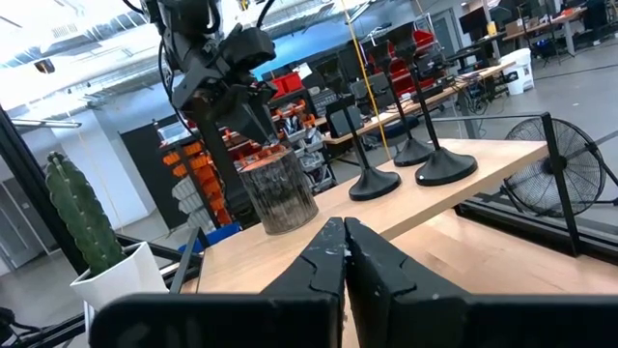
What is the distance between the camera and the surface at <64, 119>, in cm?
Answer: About 414.9 centimetres
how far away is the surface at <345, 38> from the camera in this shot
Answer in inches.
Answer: About 179.7 inches
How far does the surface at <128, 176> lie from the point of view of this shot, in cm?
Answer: About 438.0 centimetres
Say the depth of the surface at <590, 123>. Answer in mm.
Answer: About 2756 millimetres
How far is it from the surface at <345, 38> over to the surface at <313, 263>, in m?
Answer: About 4.971 metres
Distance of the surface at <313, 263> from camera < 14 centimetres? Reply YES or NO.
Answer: YES
